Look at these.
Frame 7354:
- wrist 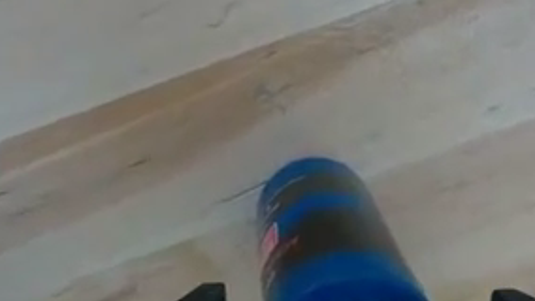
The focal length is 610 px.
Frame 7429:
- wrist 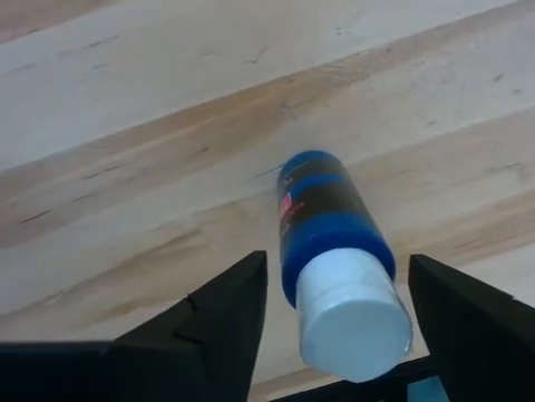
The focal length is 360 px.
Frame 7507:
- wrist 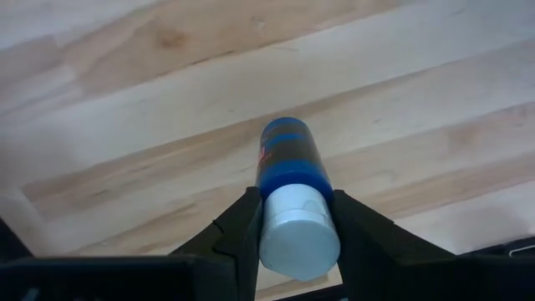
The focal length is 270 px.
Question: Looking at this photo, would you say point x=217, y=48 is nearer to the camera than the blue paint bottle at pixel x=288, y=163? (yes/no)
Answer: No

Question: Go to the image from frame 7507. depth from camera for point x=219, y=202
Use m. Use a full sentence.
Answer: Point x=219, y=202 has a depth from the camera of 0.220 metres.

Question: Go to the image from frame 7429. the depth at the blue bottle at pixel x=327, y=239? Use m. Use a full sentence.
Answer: Looking through the camera, the blue bottle at pixel x=327, y=239 is about 0.098 metres away.

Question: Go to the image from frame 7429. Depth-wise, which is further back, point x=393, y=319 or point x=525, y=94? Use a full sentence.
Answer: Of point x=393, y=319 and point x=525, y=94, the one farther from the camera is point x=525, y=94.

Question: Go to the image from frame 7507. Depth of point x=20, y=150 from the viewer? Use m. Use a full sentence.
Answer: Measured from the camera, point x=20, y=150 is 0.194 metres away.

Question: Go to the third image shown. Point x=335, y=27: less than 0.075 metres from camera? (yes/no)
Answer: No

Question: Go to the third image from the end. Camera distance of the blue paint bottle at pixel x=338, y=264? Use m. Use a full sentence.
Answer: In camera coordinates, the blue paint bottle at pixel x=338, y=264 has a depth of 0.114 metres.

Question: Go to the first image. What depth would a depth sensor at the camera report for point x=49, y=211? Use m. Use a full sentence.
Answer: Seen from the camera, point x=49, y=211 lies at a depth of 0.180 metres.

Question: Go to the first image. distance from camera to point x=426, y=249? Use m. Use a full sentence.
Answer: The distance between the lens and point x=426, y=249 is 0.188 metres.

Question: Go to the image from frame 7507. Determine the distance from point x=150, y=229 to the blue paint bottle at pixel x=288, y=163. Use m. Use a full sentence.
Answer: A string stretched from point x=150, y=229 to the blue paint bottle at pixel x=288, y=163 would measure 0.171 metres.

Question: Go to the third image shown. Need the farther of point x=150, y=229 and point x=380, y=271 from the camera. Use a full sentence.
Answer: Of point x=150, y=229 and point x=380, y=271, the more distant from the viewpoint is point x=150, y=229.

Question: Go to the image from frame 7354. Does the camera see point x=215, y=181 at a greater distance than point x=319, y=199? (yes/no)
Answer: Yes

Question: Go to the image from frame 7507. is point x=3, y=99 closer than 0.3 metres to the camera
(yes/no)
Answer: Yes

